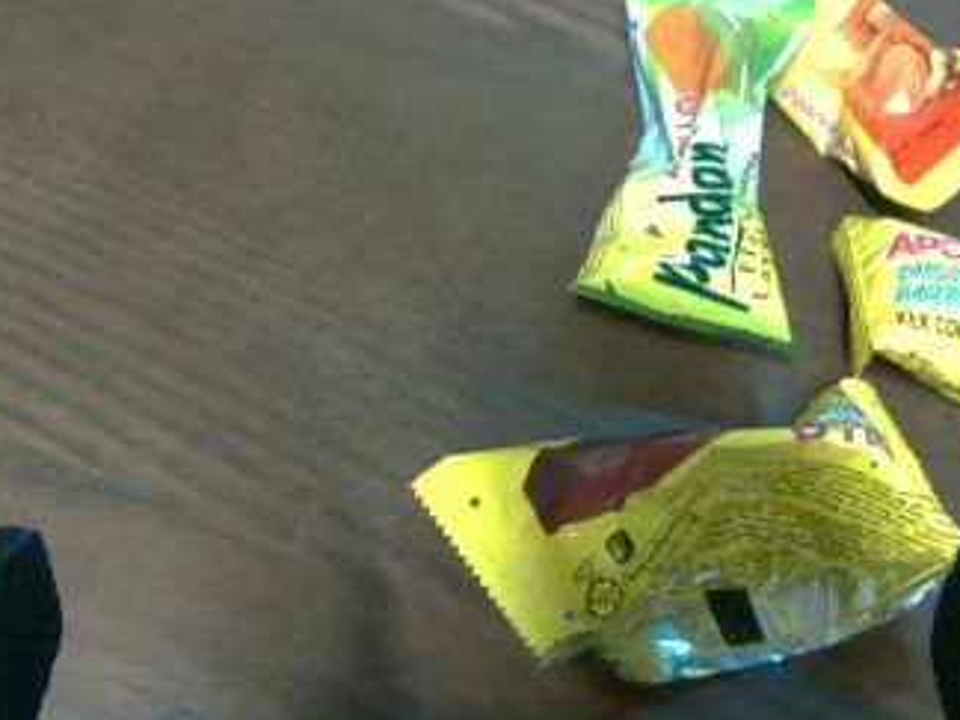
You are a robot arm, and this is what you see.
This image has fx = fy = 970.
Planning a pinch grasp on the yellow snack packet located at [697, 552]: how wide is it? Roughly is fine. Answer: About 5 cm across.
